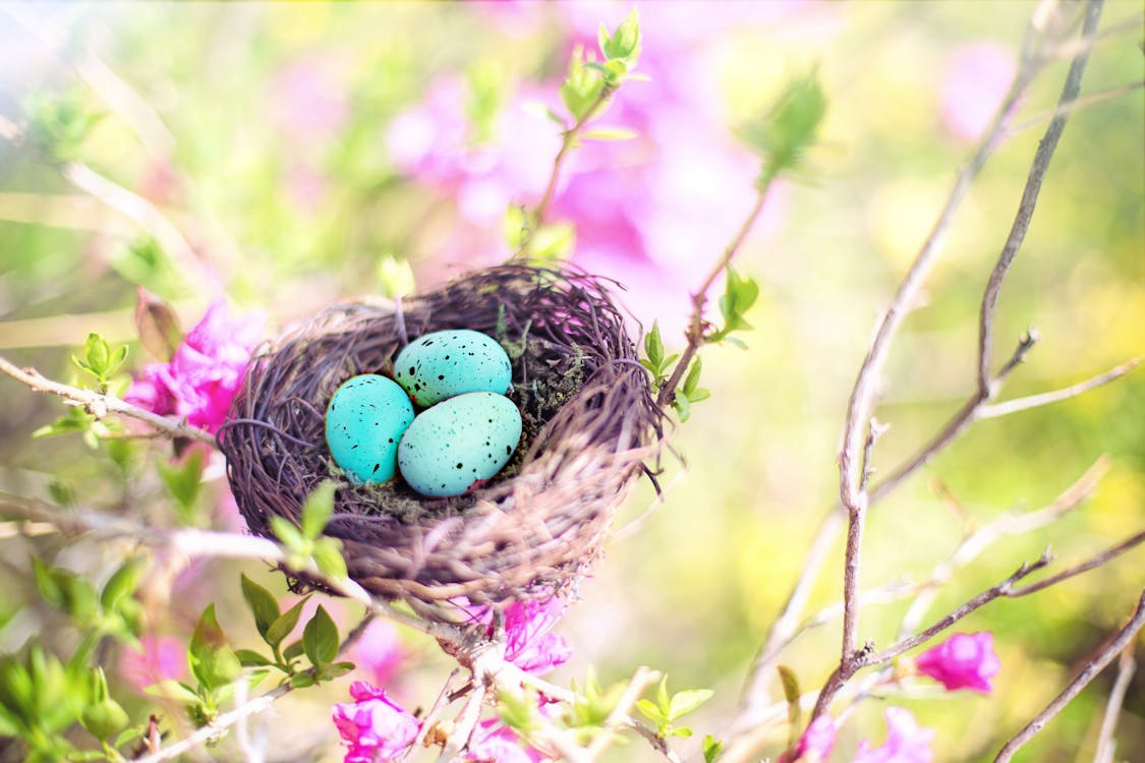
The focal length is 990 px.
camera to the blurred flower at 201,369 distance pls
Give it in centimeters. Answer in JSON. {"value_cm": 19.9}
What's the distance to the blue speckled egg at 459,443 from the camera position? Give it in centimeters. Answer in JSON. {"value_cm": 22.8}
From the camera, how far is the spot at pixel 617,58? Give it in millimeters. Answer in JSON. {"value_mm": 183}
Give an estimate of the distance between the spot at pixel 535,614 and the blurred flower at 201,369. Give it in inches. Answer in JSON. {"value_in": 3.3}
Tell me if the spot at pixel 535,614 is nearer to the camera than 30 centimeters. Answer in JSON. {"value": true}
